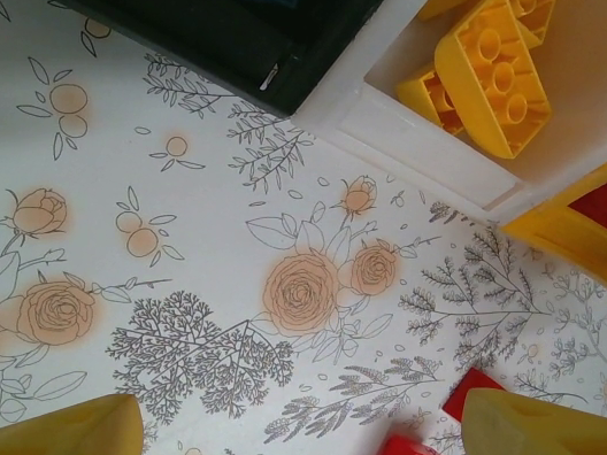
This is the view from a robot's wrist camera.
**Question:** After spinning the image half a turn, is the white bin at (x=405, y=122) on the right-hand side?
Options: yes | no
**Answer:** no

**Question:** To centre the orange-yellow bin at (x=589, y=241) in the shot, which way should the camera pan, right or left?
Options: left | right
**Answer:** right

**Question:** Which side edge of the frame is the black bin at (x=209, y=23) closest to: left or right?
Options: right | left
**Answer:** left

